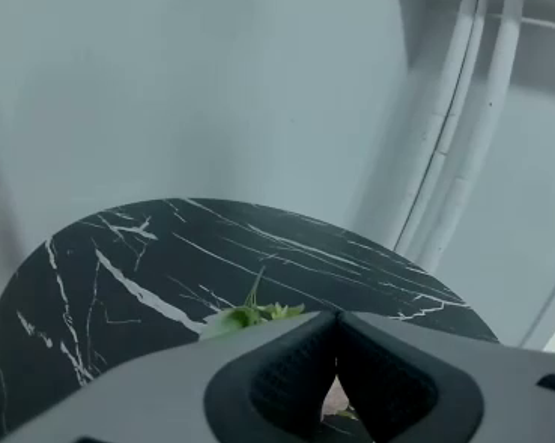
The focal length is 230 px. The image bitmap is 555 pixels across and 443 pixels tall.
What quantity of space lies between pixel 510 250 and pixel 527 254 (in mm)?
82

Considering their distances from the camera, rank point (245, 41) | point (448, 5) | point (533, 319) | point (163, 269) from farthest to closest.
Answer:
point (448, 5), point (533, 319), point (245, 41), point (163, 269)

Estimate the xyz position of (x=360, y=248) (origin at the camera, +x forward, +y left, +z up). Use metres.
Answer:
(0.610, -0.230, -0.080)

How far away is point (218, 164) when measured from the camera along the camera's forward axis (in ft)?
2.116

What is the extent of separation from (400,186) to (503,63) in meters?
0.715

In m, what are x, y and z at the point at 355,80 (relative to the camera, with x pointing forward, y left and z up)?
(0.794, -0.299, 0.586)

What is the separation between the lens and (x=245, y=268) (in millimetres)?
389

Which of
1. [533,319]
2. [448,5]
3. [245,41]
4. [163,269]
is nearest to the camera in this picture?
[163,269]

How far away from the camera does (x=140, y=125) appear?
483mm

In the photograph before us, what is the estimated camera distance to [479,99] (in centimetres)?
60.2

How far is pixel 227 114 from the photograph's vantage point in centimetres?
59.4

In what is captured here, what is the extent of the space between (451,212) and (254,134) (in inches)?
30.45

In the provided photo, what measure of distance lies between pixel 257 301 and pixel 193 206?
1.141 ft

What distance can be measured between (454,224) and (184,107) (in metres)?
0.988

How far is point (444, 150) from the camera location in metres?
0.714

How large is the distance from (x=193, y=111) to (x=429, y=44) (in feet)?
4.277

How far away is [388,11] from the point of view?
0.702 metres

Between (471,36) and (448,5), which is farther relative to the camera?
(448,5)

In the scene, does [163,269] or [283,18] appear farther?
[283,18]

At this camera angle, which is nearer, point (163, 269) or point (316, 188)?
point (163, 269)

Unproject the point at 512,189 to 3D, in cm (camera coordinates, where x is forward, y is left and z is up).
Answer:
(65.7, -101.2, 12.5)

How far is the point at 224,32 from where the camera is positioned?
475 millimetres

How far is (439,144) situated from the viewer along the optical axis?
0.723 metres
